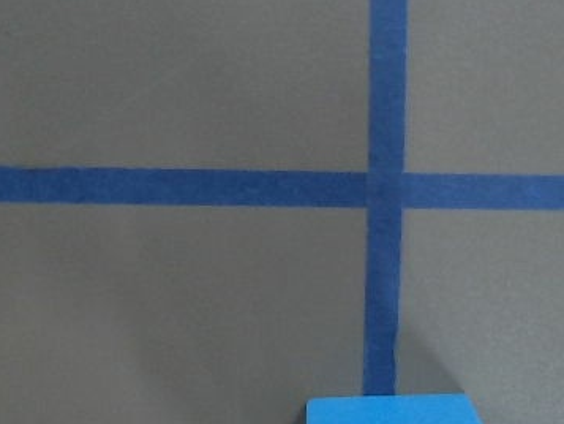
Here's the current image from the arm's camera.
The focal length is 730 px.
How long would a straight line from the surface at (286, 173) to the surface at (203, 263) be? 3 cm
How far apart are the surface at (261, 209) and the surface at (372, 26) in real space, point to point? 6 cm
For the log: distance between the surface at (319, 204) and the surface at (239, 345)? 5 cm
is the camera less than 10 cm away from the surface at (319, 204)
Answer yes or no. no
